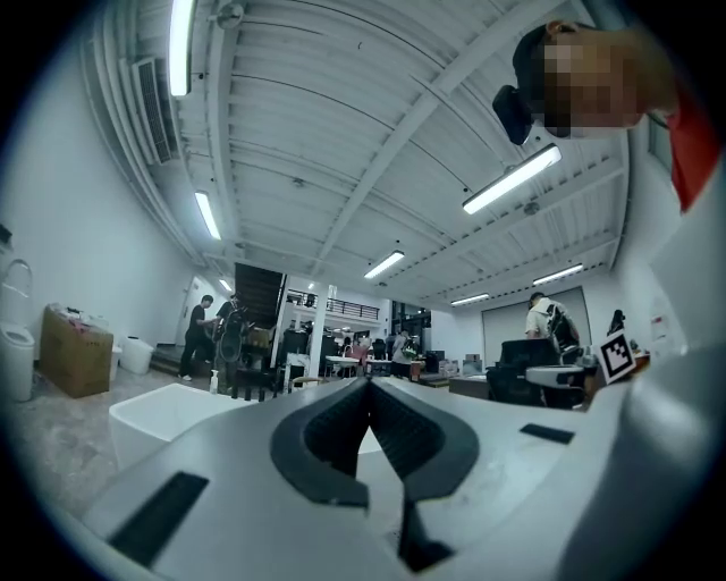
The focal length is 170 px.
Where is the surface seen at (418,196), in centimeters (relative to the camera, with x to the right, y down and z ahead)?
(69.2, -123.7, 202.4)

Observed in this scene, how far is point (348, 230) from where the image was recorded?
284.3cm

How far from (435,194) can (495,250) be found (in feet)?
6.159

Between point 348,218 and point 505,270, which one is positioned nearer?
point 348,218

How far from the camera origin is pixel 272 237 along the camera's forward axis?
3.092 meters

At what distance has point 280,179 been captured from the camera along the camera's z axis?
6.118ft

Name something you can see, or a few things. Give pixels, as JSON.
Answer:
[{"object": "tub", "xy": [169, 414]}]

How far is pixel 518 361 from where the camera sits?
2.490 feet

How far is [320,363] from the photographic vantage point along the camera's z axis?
12.899 ft

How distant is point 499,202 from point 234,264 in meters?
5.745

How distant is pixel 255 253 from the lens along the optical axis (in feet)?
11.955

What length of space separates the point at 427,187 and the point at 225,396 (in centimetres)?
288.9

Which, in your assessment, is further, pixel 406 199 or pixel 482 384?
pixel 406 199

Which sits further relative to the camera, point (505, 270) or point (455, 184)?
point (505, 270)

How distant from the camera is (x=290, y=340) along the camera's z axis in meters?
3.727

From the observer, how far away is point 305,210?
240.0 cm

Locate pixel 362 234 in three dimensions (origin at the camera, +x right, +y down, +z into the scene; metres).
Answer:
(-0.047, -0.994, 2.898)

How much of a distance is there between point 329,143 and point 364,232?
1.543 metres
